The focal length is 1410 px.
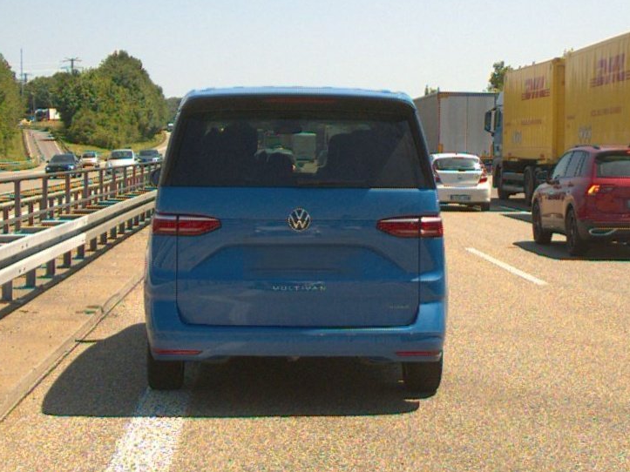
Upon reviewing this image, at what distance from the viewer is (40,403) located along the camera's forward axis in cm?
845

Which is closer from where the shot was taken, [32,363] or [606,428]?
[606,428]

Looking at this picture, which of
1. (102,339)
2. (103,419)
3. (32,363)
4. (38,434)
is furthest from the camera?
(102,339)

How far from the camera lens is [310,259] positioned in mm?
8471

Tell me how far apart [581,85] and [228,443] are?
27939mm

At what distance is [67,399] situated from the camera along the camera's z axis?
8635 millimetres

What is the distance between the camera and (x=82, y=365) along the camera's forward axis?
998 cm

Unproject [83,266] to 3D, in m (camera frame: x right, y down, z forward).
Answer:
(-2.85, 0.35, 17.36)

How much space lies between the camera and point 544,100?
129ft

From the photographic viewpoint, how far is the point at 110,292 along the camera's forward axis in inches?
565

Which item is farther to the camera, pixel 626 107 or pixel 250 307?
pixel 626 107

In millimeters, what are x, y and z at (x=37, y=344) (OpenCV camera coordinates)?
(-2052, 762, 10461)

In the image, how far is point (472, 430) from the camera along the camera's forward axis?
7.78m

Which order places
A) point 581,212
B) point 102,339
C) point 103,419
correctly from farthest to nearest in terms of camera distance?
point 581,212 → point 102,339 → point 103,419

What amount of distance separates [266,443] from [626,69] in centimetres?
2403

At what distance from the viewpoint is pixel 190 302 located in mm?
8426

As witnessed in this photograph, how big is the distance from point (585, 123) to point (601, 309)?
20.9m

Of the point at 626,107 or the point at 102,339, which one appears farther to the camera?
the point at 626,107

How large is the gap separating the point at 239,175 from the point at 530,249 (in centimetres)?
1446

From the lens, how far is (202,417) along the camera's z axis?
8156mm

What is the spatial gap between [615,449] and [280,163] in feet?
8.42

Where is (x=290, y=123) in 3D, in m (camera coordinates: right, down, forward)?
(-0.15, -0.65, 8.52)

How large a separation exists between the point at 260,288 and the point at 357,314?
1.97 ft
